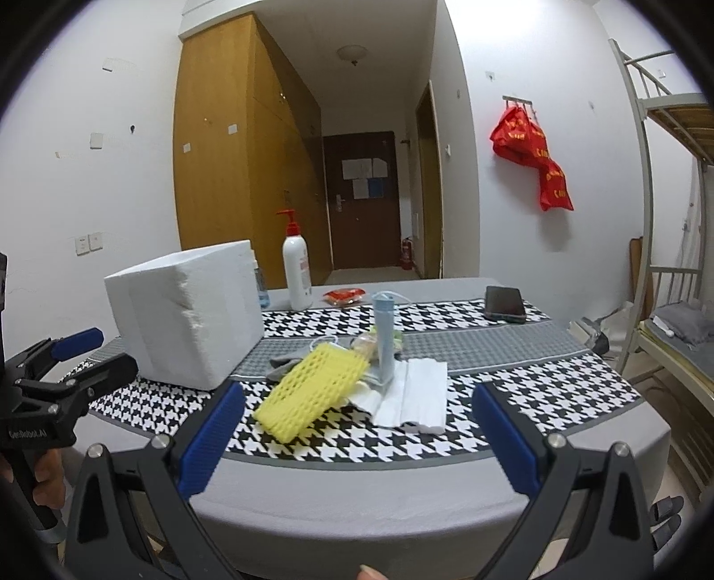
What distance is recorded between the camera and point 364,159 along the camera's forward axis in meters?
3.610

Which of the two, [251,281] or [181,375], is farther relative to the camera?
[251,281]

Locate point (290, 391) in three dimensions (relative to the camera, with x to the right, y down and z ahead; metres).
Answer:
(-0.065, 0.085, 0.250)

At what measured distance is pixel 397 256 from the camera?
408.2 cm

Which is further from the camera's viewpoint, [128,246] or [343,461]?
[128,246]

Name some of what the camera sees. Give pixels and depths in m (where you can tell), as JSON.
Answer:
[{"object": "yellow foam net sleeve", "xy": [313, 391]}, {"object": "pump bottle", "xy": [297, 266], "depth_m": 0.513}, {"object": "red snack packet", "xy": [344, 295], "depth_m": 0.545}, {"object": "phone", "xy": [504, 304], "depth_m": 0.459}, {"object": "grey sock", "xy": [286, 364]}, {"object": "white foam box", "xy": [188, 319], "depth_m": 0.261}]

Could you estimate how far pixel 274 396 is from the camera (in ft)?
0.824

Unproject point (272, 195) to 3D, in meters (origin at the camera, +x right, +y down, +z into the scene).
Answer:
(-0.612, -0.781, 1.803)

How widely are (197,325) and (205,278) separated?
0.057 metres

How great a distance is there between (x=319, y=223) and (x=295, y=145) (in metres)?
1.227

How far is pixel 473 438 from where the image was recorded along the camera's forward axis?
0.681ft

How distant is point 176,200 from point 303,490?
75.93 inches

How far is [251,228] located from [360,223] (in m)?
2.633

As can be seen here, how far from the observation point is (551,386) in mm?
248

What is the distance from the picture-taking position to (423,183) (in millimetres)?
2660

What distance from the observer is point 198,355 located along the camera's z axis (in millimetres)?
276

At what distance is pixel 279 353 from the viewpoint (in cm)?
38.6

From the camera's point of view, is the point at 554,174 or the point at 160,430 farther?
the point at 554,174
